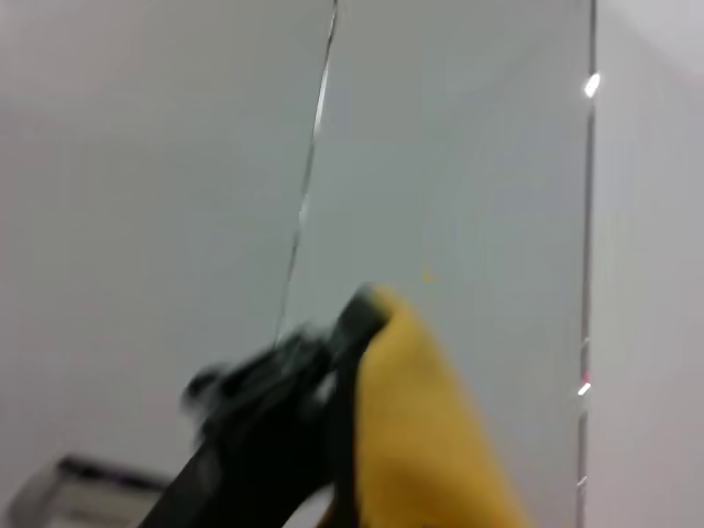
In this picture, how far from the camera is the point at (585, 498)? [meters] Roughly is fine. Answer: Estimated at 0.82 meters.
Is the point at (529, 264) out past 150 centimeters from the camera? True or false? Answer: False
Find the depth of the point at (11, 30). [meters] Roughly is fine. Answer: I'd say 0.70 meters.
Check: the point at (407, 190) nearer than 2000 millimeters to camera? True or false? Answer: True
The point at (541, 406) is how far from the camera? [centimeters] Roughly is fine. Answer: 81 centimeters, roughly.
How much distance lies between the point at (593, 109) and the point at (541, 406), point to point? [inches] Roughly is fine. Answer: About 17 inches apart.
